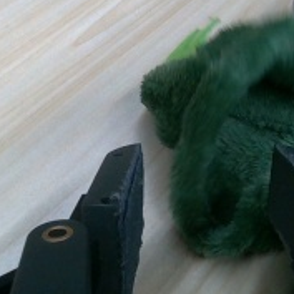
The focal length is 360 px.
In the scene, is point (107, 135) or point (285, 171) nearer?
point (285, 171)

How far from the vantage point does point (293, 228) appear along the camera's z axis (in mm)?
83

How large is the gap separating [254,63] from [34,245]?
8.6 centimetres

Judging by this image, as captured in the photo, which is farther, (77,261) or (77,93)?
(77,93)

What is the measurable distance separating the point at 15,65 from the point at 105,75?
0.042m

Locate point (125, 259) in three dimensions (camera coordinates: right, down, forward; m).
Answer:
(-0.005, 0.024, 0.078)

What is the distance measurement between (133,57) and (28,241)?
129mm

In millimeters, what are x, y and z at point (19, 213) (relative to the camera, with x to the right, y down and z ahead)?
(-48, 25, 140)

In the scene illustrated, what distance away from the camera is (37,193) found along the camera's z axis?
0.144 meters

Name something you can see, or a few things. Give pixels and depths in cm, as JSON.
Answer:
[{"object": "garment", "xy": [239, 158], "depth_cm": 13.8}]

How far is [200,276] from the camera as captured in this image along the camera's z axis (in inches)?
5.14

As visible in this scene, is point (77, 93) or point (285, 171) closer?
point (285, 171)

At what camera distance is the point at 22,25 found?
7.40 inches

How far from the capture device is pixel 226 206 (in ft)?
0.441

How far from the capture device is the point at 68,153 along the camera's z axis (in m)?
0.153

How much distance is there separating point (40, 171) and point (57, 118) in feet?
0.085

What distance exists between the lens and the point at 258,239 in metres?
0.128

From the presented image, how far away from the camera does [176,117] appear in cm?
13.9
